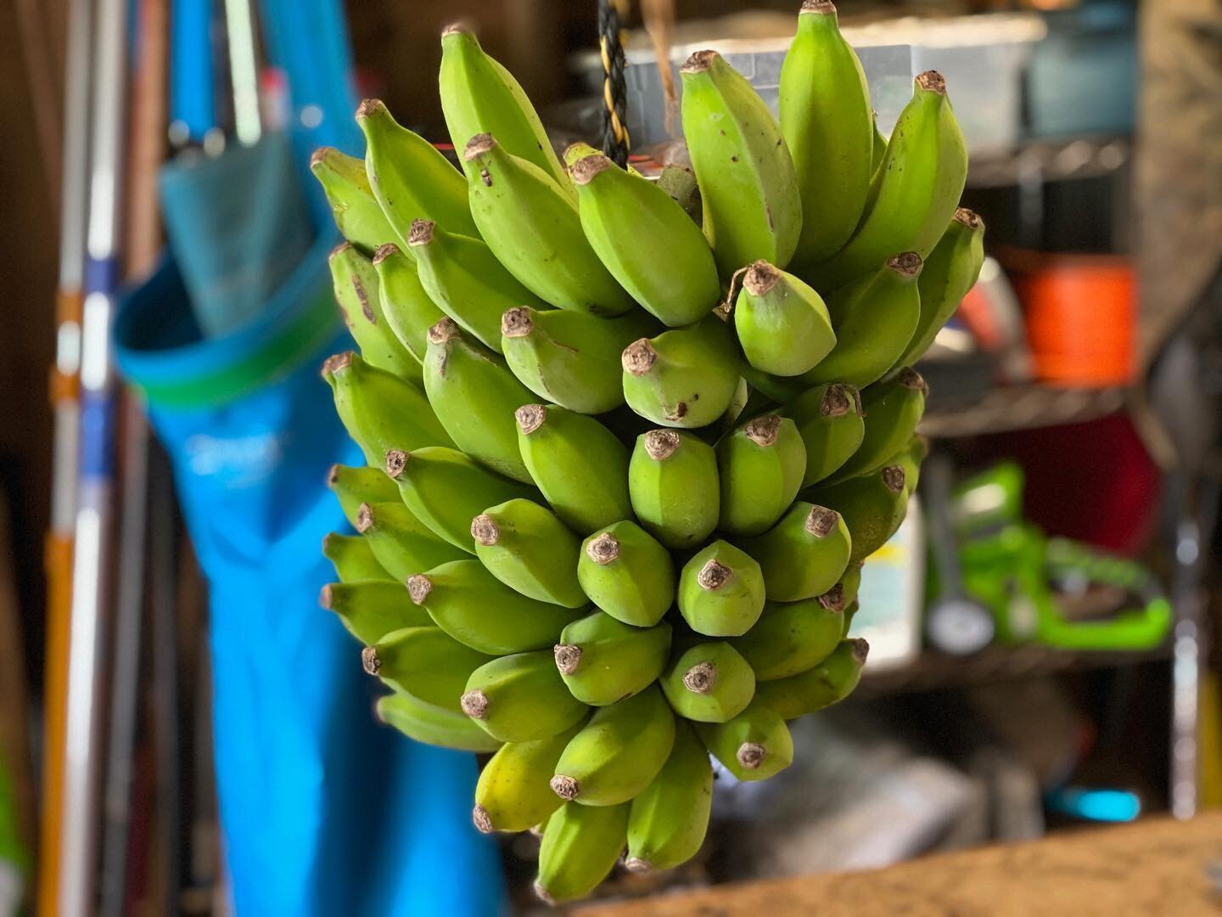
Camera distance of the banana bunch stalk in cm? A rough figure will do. 73 centimetres
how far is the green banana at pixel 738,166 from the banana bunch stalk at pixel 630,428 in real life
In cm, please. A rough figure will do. 13 centimetres
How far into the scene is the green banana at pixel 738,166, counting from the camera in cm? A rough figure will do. 67 centimetres
